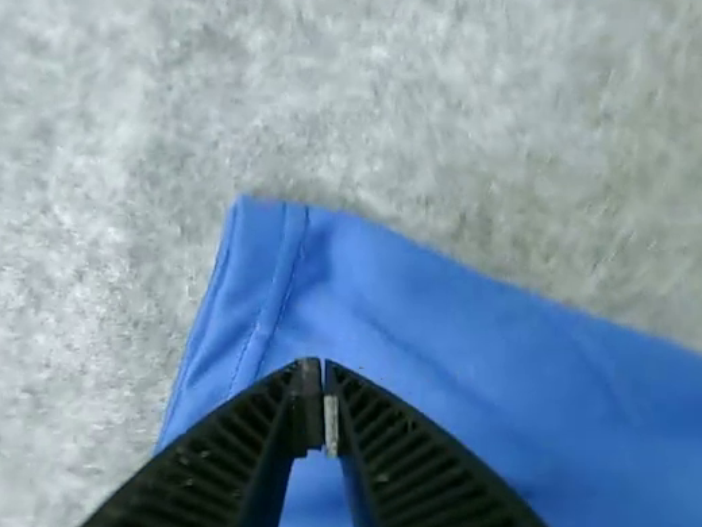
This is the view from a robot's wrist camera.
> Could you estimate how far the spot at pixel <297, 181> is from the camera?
About 160 mm.
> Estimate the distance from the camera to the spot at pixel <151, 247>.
About 161 mm.
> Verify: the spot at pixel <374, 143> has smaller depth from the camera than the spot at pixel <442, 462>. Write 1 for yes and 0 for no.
0
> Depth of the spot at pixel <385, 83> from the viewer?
About 157 mm.
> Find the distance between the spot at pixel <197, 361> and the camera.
About 163 mm.
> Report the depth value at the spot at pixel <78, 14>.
About 153 mm.
